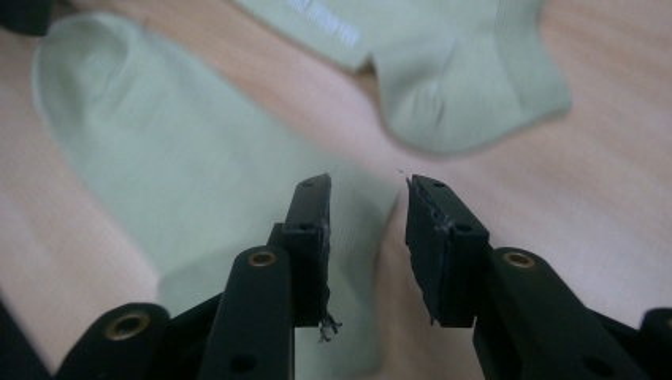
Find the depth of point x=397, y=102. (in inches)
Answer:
Approx. 5.8 in.
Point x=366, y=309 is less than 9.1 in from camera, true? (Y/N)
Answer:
Y.
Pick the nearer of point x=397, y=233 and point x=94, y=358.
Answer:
Point x=94, y=358.
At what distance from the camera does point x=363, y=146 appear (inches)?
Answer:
Approx. 5.6 in.
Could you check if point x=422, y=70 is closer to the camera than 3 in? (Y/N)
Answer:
N.
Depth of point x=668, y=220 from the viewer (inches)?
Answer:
Approx. 4.8 in.
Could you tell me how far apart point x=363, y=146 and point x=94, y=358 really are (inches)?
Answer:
Approx. 4.4 in.
